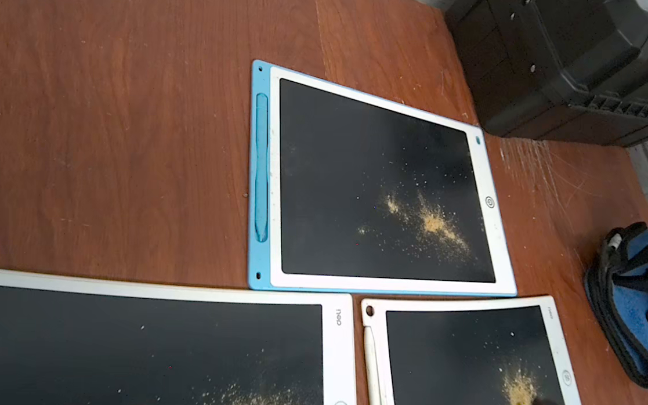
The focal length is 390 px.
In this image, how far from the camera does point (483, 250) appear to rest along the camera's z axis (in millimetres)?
394

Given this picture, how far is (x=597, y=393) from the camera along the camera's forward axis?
0.405 metres

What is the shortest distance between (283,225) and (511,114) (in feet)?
0.981

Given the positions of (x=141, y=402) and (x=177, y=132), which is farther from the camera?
(x=177, y=132)

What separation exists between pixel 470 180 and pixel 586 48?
158 millimetres

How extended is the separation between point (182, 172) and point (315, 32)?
0.667 ft

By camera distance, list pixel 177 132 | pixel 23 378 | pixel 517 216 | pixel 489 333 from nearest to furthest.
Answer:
pixel 23 378
pixel 177 132
pixel 489 333
pixel 517 216

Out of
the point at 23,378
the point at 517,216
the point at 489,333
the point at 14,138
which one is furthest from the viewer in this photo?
the point at 517,216

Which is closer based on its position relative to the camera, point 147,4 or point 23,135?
point 23,135

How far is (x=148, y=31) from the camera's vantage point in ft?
1.030

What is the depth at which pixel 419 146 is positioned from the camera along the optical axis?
1.328 ft

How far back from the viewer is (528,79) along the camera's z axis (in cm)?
40.4

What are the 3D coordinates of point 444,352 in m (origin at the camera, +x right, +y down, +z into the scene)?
(0.104, 0.120, 0.332)

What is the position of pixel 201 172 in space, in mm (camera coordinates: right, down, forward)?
(-90, -21, 293)

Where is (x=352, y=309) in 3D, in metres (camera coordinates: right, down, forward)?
(0.023, 0.079, 0.311)

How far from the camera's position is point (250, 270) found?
283 millimetres

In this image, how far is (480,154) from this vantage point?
0.444m

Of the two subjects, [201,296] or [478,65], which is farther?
[478,65]

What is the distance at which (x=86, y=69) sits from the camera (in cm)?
28.2

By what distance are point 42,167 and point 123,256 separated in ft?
0.233

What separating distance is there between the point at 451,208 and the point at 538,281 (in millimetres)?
135

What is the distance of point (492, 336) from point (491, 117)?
0.773 feet

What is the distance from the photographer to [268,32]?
1.207 ft
